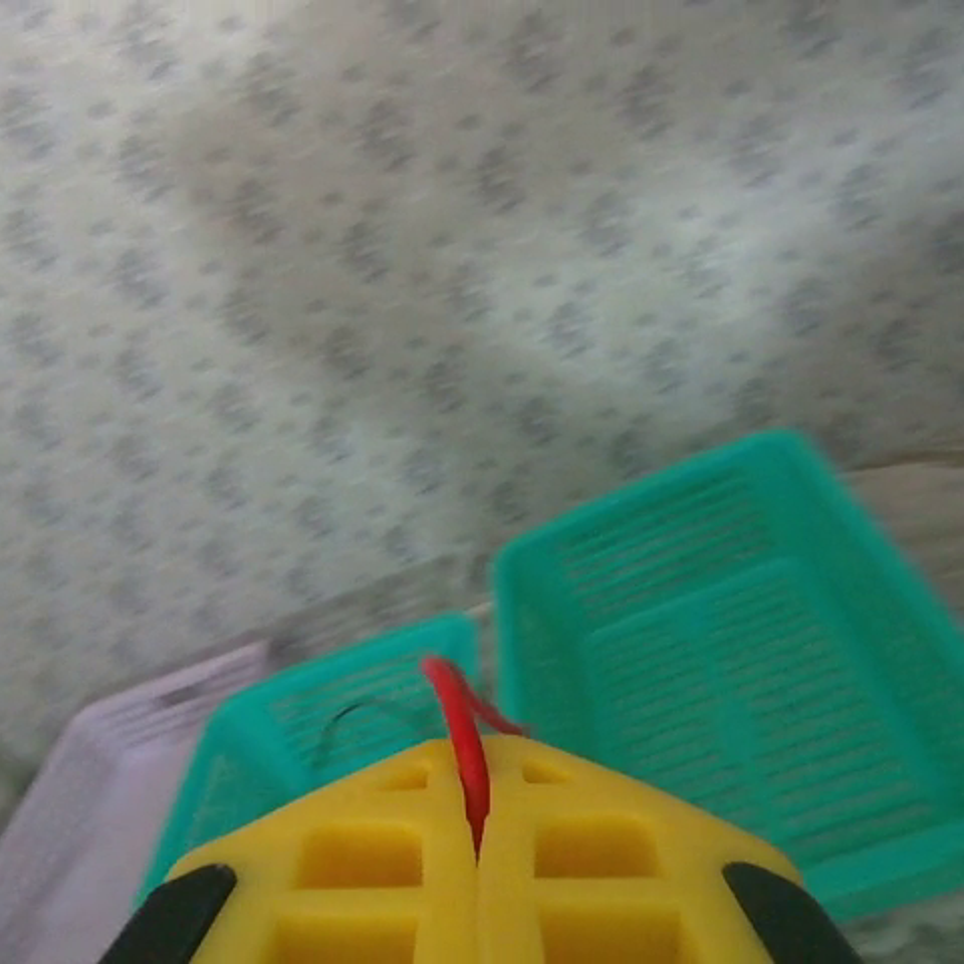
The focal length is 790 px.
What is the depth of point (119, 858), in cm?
74.2
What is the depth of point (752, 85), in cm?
53.4
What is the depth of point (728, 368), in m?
0.647
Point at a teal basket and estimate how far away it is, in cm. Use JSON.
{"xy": [717, 633], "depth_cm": 61.1}
